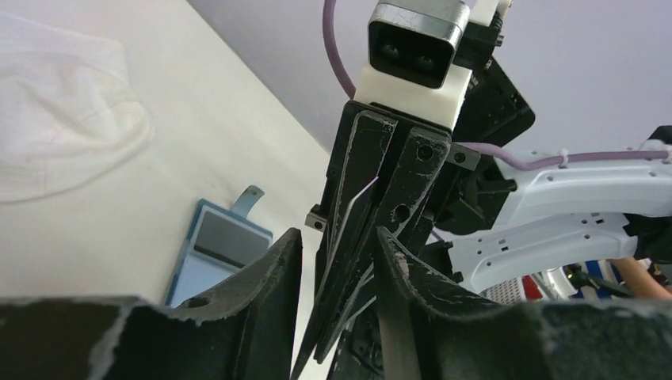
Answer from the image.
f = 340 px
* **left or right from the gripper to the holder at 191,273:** left
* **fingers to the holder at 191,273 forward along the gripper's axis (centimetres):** 7.2
